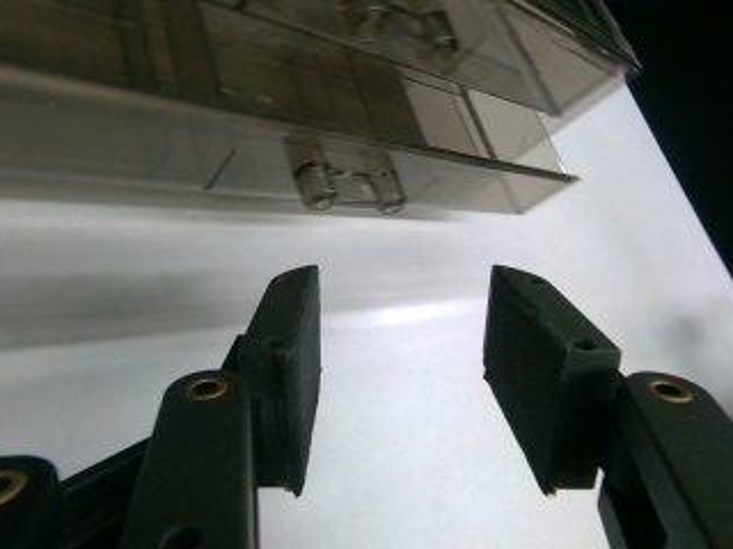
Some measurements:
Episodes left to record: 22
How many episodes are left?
22 episodes
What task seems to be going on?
The gripper seems to be approaching a clear plastic drawer, perhaps to open or close it.
How far from the camera would you say the box at pixel (221, 126) is? No need to be exact. Spell it out.
fourteen centimetres
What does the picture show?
Two black gripper fingers are open over a white surface, with clear plastic drawers or boxes with small handles above them.
Need depth of point (532, 513) from the camera. No need to be exact. Spell it out.
twenty-one centimetres
